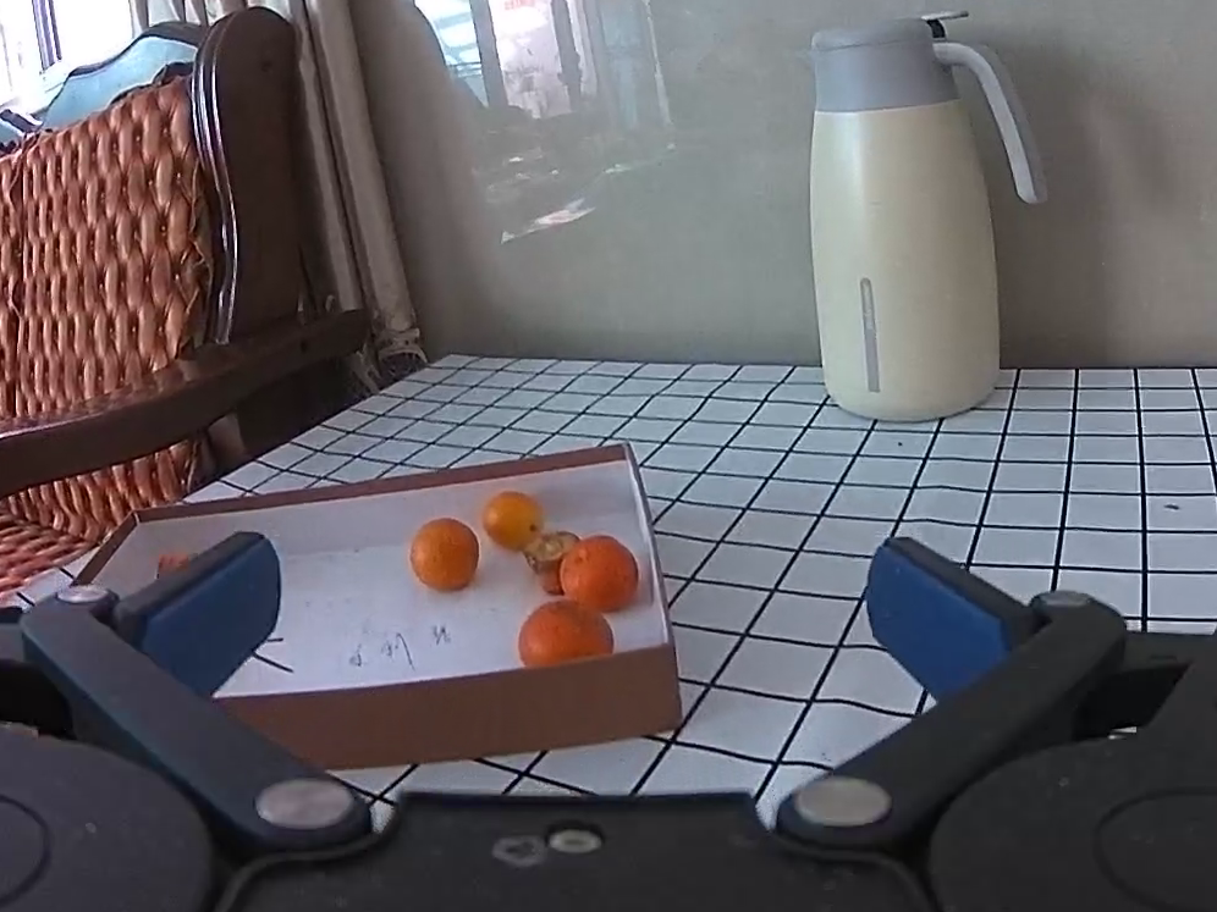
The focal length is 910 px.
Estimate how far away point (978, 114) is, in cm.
61.5
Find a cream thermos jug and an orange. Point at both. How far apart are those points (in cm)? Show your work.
Cream thermos jug: at (901, 224), depth ~ 57.1 cm
Orange: at (561, 631), depth ~ 38.7 cm
Gap across the image ~ 29.9 cm
Depth gap = 57.1 - 38.7 = 18.4 cm
Straight-line distance = sqrt(gap across the image**2 + depth gap**2) = sqrt(29.9**2 + 18.4**2) = 35.1 cm
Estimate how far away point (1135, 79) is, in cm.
57.1
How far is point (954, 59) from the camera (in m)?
0.538
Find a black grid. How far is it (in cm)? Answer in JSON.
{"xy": [1103, 482], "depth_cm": 46.9}
